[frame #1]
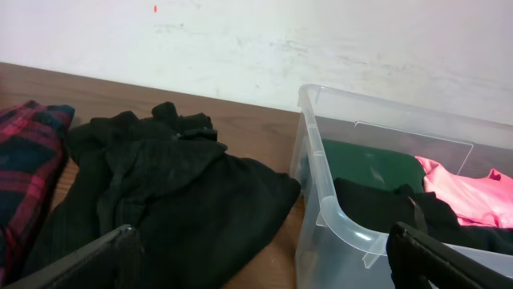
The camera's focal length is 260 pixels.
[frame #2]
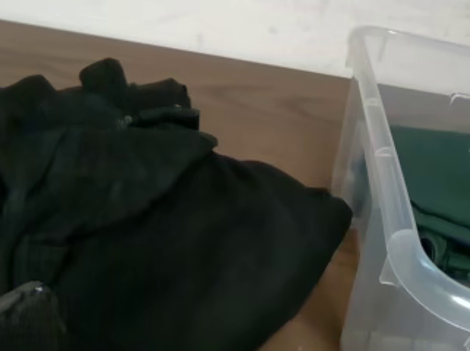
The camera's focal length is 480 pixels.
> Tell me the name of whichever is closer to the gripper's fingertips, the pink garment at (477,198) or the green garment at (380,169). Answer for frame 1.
The green garment.
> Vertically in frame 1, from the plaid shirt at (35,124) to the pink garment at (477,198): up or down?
Down.
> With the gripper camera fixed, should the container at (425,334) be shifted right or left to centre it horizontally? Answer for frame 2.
Left.
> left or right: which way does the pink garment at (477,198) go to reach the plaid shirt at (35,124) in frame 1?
Left.
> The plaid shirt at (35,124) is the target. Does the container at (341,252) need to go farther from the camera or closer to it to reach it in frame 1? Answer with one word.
Farther.
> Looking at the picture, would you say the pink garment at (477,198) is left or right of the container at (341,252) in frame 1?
Right.
